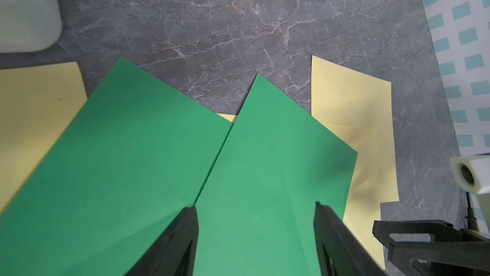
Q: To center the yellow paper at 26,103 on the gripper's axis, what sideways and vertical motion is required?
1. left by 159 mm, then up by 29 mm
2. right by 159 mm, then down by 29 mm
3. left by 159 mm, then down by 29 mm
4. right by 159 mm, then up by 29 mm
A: 1.
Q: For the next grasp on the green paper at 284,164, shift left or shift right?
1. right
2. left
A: 1.
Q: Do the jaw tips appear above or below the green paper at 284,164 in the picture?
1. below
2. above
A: 1.
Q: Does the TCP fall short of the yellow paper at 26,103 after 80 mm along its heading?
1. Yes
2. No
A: 2.
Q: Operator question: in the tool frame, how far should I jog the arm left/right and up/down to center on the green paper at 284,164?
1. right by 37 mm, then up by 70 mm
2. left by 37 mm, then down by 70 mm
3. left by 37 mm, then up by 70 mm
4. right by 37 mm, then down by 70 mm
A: 4.
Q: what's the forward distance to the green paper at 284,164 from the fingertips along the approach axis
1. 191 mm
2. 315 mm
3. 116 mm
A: 3.
